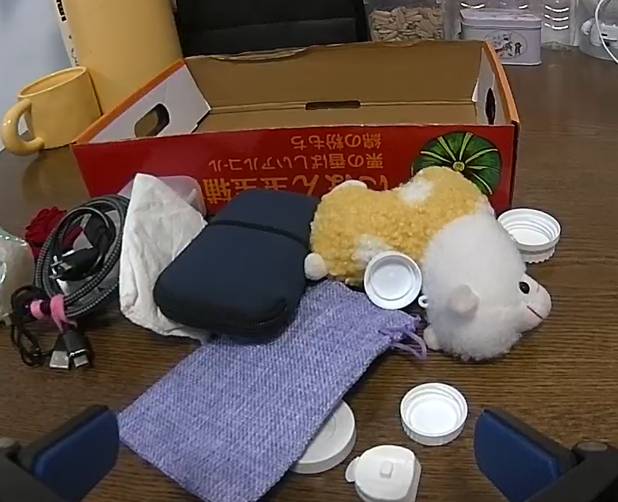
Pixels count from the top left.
(1) What's the camera depth reading for the point at <353, 230>?
A) 17.2 cm
B) 10.1 cm
C) 29.1 cm
Solution: C) 29.1 cm
(2) Tell me the depth offset from the point at <271, 368> to the point at <90, 281>.
A) 1.7 cm
B) 2.7 cm
C) 4.3 cm
D) 1.1 cm
Solution: C) 4.3 cm
(3) Tell me the distance between the camera and the point at <501, 189>.
A) 18.6 cm
B) 34.5 cm
Solution: B) 34.5 cm
(4) Measured from the camera, is the point at <451, 214> farther than the point at <14, 499>?
A) Yes
B) No
Solution: A) Yes
